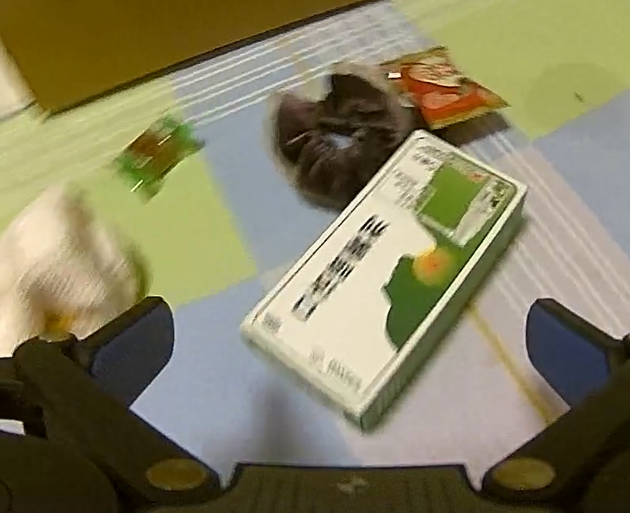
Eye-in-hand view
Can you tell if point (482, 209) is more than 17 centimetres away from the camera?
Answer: yes
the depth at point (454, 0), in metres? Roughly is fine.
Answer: 0.34 metres
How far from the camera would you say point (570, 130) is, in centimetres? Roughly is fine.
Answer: 28 centimetres
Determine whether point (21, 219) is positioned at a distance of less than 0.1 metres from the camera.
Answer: no
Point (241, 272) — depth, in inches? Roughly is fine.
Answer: 10 inches
